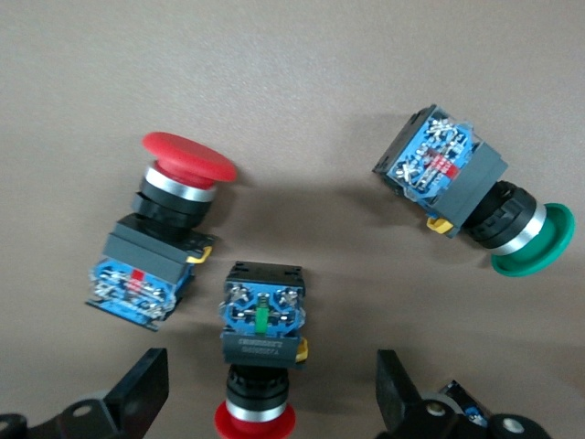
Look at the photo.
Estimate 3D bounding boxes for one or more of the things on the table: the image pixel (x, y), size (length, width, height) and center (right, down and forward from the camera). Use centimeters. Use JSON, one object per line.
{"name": "green push button switch", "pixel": [557, 231], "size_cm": [3.7, 0.9, 3.3], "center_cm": [10.6, 0.9, 15.9]}

